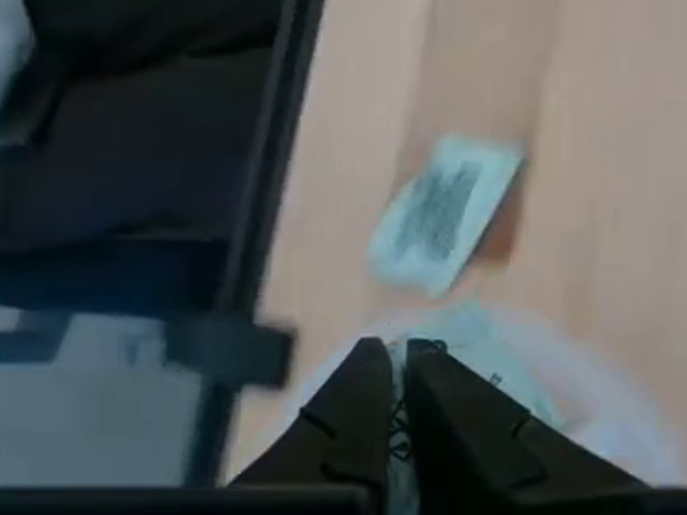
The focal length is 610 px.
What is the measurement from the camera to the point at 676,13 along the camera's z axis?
0.191m

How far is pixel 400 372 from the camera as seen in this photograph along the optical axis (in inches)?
3.65

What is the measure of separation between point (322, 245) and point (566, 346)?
0.093 meters

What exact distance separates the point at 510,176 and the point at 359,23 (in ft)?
0.290

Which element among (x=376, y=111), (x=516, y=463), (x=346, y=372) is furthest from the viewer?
(x=376, y=111)

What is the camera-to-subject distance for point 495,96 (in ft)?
0.690

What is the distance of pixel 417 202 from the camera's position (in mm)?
210

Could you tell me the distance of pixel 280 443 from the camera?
0.223 ft

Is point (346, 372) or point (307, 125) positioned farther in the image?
point (307, 125)

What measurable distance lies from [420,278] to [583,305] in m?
0.052

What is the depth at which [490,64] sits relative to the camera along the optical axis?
0.698ft

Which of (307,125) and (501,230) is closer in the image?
(501,230)

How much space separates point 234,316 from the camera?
0.236 metres

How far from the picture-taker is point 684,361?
17.6cm

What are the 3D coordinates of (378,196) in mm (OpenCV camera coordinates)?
(12, -22, 222)

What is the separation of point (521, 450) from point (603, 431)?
0.438 ft

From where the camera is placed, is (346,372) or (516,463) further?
(346,372)

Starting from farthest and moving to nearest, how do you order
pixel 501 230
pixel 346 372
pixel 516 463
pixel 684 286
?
pixel 501 230 > pixel 684 286 > pixel 346 372 > pixel 516 463

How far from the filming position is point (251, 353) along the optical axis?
22.7 cm

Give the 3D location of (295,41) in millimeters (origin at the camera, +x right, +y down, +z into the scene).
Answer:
(-19, -88, 246)

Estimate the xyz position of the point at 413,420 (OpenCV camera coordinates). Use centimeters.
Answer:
(1.1, 2.5, 9.1)

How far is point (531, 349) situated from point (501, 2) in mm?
121
